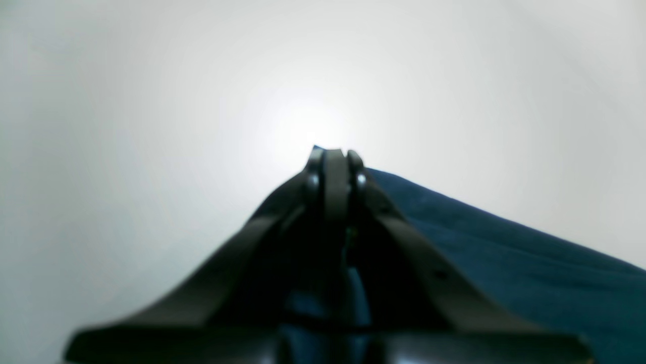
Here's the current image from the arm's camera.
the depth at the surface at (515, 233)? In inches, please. Roughly 6.4 in.
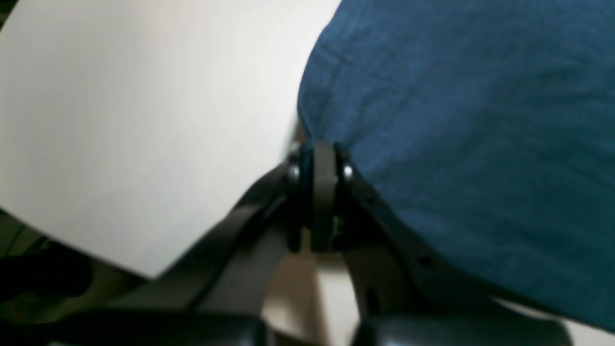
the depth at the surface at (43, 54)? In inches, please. Roughly 7.3 in.
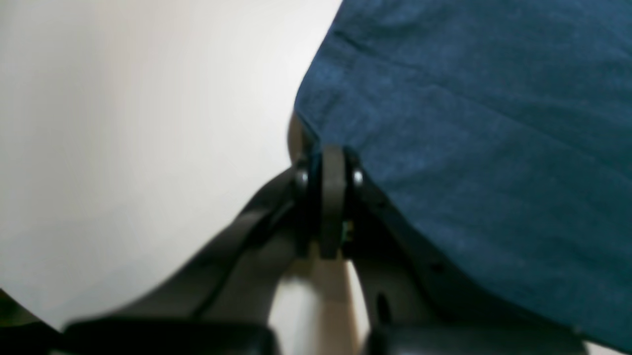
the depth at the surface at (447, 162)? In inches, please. Roughly 4.7 in.
